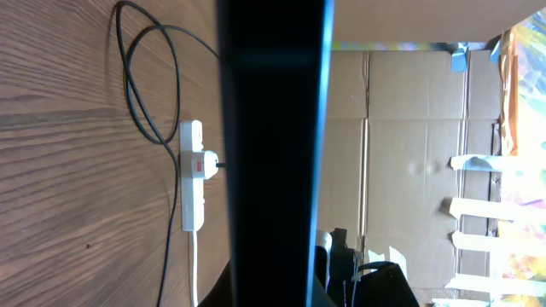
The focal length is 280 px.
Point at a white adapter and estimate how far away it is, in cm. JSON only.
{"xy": [198, 161], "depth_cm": 48.3}
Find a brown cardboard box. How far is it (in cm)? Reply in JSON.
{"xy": [427, 122], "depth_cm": 86.7}
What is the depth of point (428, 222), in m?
0.895
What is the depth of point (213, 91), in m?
0.706
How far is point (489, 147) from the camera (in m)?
0.858
